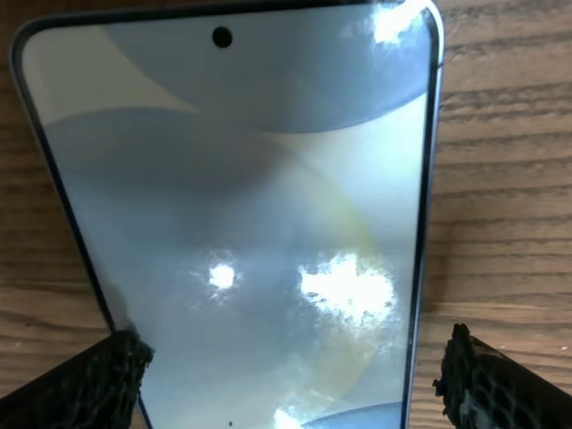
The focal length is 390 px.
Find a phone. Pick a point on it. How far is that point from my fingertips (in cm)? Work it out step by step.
Where the fingertips would meet: at (294, 352), depth ≈ 9.5 cm
Phone: at (232, 118), depth ≈ 7.2 cm
Forward = object depth − fingertip depth = 7.2 − 9.5 = -2.3 cm
Right of the fingertips ≈ -1.1 cm
Down from the fingertips ≈ -5.2 cm
Straight-line distance = √(forward² + right² + down²) = √((-2.3)² + (-1.1)² + (-5.2)²) = 5.8 cm
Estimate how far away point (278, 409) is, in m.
0.107
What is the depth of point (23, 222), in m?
0.090
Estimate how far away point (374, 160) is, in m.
0.075
